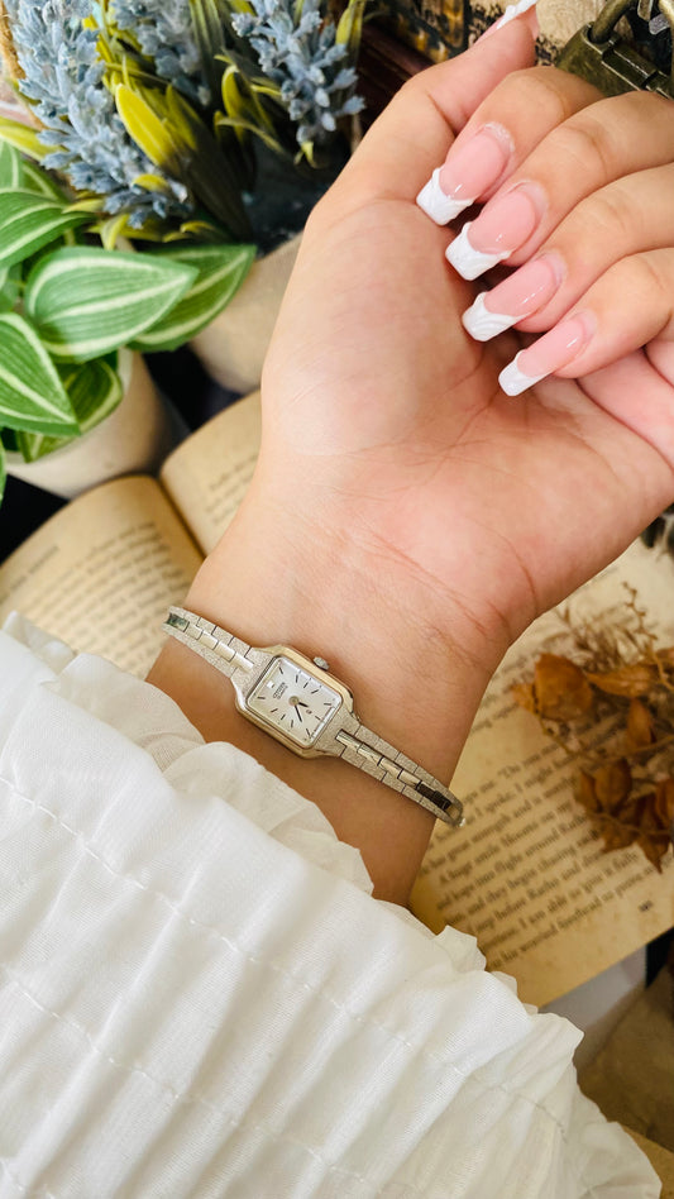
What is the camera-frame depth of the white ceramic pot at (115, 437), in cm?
28.9
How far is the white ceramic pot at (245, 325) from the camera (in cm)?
27.7
